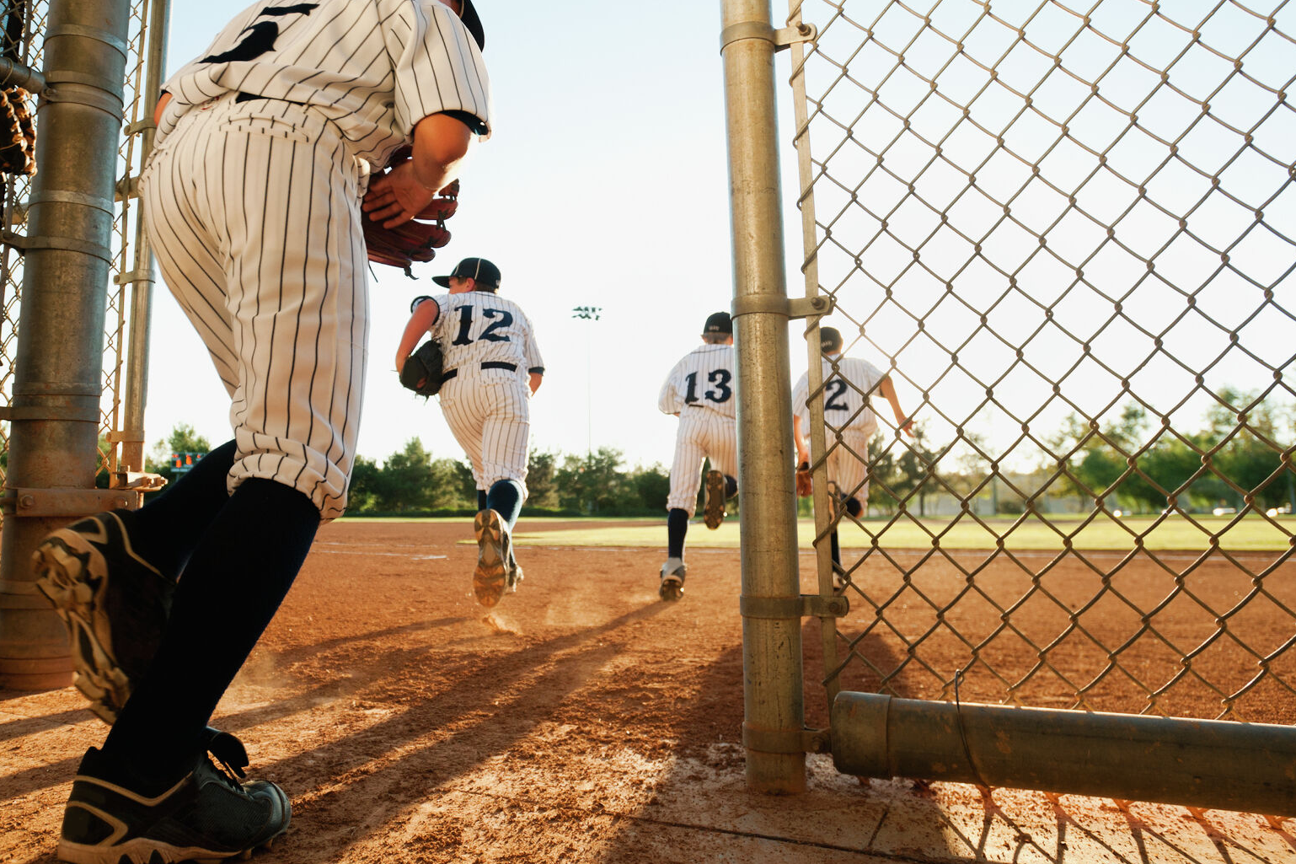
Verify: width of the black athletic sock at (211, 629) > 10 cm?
No
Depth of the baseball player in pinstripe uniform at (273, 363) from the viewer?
115.3 cm
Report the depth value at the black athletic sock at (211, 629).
105.4 cm
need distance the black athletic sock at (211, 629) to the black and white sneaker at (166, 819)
18.2 cm
